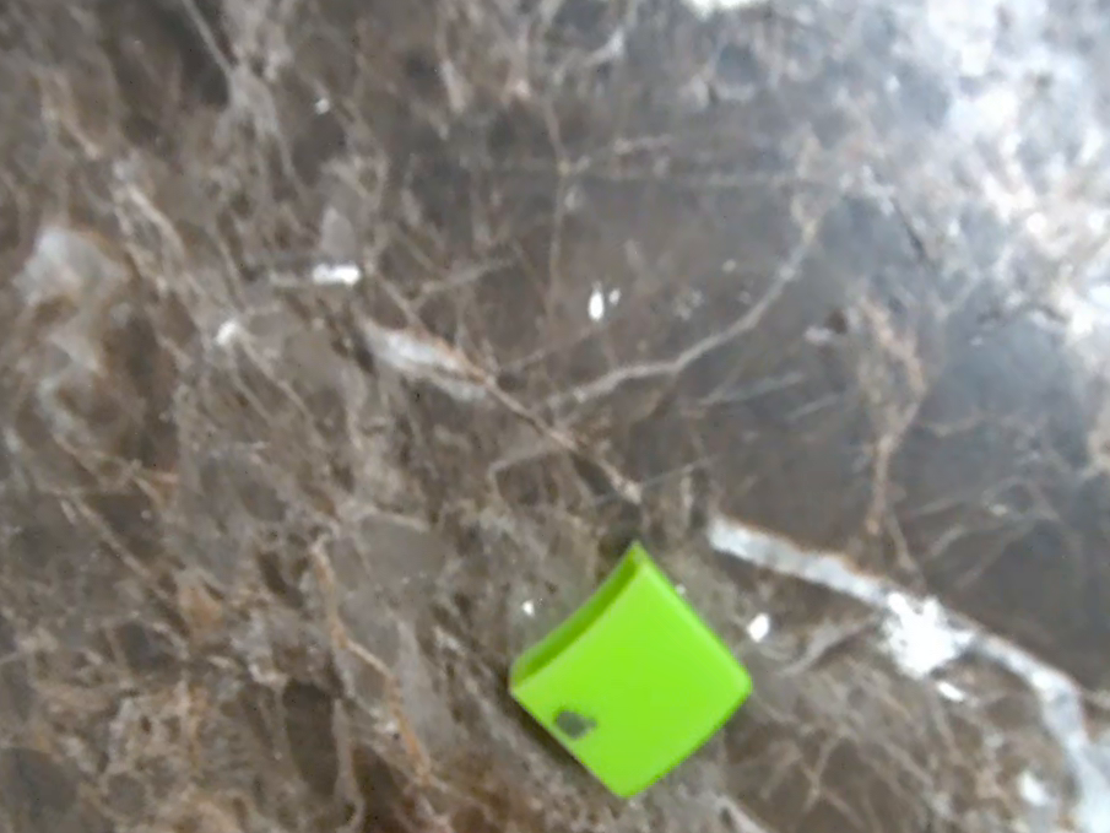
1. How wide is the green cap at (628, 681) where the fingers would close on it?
Approximately 1.8cm.
